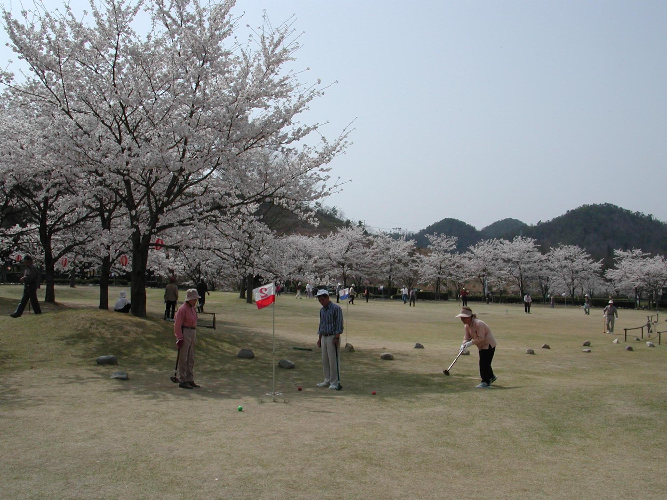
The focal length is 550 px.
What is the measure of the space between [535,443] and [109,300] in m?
34.8

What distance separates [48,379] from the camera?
10562 millimetres

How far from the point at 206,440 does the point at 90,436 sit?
56.7 inches

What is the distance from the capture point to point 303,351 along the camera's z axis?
16.8 m

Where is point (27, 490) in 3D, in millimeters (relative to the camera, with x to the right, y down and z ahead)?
(-2722, 2138, 4906)

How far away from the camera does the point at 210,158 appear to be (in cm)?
1572

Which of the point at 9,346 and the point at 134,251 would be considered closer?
the point at 9,346

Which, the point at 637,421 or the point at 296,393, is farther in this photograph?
the point at 296,393

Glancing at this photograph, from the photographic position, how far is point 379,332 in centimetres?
2445

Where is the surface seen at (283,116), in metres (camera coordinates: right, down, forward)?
(-1.55, -4.11, 17.05)

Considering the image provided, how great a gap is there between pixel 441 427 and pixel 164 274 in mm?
32786

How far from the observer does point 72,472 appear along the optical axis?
5.43 metres

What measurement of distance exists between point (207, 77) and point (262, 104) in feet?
6.24

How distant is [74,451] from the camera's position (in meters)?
6.10

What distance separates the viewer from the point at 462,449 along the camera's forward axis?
6.53 m

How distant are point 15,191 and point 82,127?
418 inches

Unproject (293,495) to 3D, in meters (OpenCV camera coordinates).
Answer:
(-0.36, 2.20, 4.93)

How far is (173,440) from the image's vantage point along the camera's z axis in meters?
6.72

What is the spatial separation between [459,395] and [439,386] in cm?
122

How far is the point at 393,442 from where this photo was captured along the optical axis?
6.82 meters

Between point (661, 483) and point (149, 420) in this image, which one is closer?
point (661, 483)

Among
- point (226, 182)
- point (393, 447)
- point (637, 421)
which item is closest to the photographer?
point (393, 447)

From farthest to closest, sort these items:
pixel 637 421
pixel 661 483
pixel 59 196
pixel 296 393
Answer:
pixel 59 196, pixel 296 393, pixel 637 421, pixel 661 483
